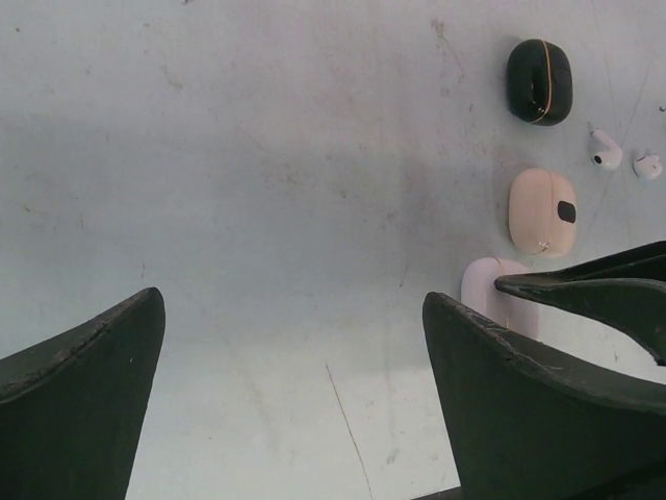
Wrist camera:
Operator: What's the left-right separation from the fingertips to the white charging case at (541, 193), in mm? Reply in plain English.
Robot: Measured left/right from the fingertips, the white charging case at (541, 193) sits 147 millimetres to the right.
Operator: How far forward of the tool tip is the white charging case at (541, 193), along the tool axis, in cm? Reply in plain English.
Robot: In the pointing direction, the distance still to close between the jaws and the white charging case at (541, 193) is 11.2 centimetres.
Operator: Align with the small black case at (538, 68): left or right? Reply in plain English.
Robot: From the hand's current position, the small black case at (538, 68) is to the right.
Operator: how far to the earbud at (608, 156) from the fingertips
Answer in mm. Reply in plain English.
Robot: The earbud at (608, 156) sits 287 millimetres from the gripper's fingertips.
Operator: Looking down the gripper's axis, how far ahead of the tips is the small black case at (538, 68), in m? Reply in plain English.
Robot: Counting only the direction the gripper points, the small black case at (538, 68) is ahead of the jaw tips by 0.179 metres.
